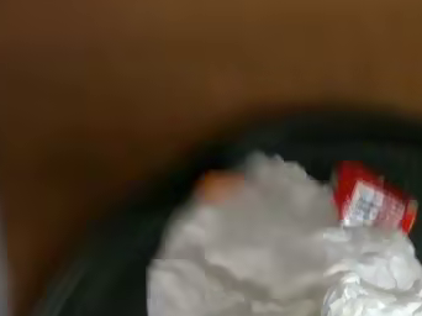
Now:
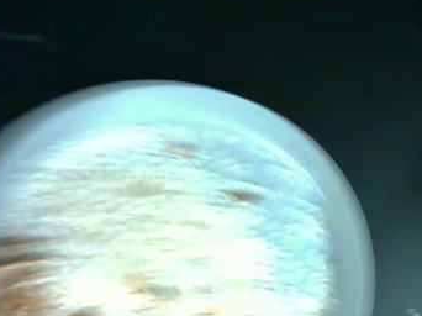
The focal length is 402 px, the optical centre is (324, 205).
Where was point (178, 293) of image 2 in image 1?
out of view
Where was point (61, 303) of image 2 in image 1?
out of view
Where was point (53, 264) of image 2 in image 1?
out of view
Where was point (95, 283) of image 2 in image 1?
out of view
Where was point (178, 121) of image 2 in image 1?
out of view
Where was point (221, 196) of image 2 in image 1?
out of view
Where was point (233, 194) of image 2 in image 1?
out of view
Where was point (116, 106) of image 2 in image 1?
out of view
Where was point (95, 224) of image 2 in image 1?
out of view
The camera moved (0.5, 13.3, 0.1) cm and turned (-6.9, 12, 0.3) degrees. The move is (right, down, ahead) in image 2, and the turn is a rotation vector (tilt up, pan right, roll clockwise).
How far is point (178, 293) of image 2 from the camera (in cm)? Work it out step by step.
Same point in image 1: out of view, so can't triangulate
Estimated depth ≈ 19.3 cm
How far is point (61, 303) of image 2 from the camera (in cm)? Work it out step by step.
Same point in image 1: out of view, so can't triangulate
Estimated depth ≈ 17.4 cm
